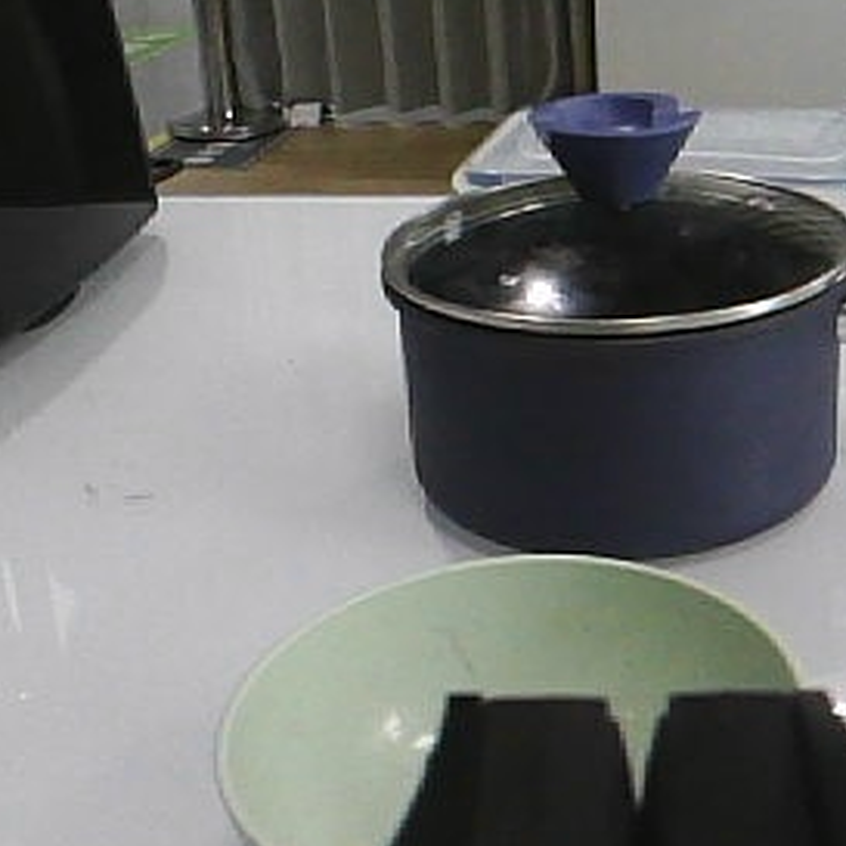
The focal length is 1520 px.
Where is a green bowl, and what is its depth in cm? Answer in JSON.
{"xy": [326, 729], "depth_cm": 39.7}
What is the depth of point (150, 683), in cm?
46.9
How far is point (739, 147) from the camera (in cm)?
70.9
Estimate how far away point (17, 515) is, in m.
0.571
